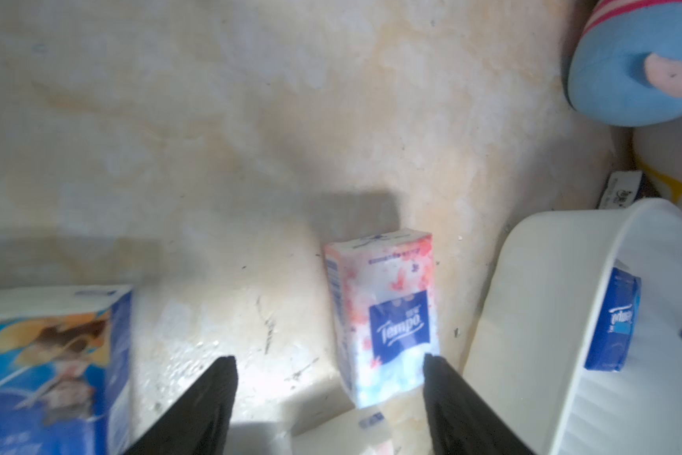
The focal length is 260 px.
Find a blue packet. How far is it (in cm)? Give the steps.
Position in the image: (613, 332)
Edges: (602, 370), (630, 274)
Span in pixels = √((630 − 602)² + (370 − 274)²) = 100 px
Actual span ≈ 6.1 cm
Depth = focal length × actual span ÷ span in pixels = 260 × 6.1 ÷ 100 = 15.9 cm
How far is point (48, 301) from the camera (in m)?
0.093
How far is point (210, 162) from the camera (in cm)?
12.2
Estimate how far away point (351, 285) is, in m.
0.120
